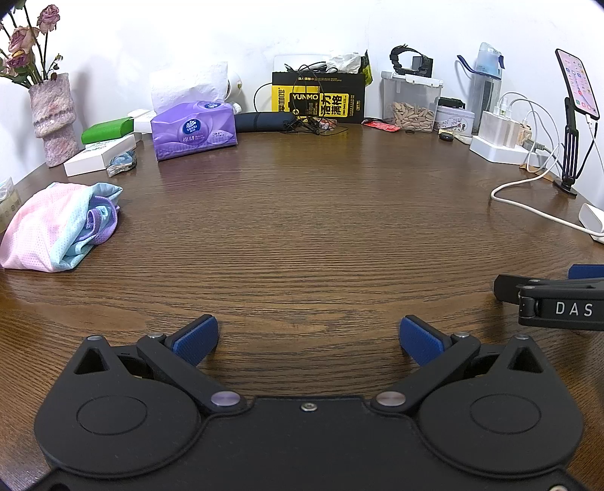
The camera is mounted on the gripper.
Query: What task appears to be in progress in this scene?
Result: An open gripper appears to be positioned to handle items, possibly the pastel cloth at the left.
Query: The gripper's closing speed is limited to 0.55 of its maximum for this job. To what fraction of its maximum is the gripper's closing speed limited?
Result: The closing speed is limited to 0.55 of its maximum.
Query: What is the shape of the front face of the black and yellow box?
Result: Roughly rectangular
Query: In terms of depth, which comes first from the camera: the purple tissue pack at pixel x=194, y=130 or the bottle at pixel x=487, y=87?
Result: Closer: the purple tissue pack
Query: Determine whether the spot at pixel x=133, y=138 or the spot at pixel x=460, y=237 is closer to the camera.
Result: The spot at pixel x=460, y=237.
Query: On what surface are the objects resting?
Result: A dark brown wooden table
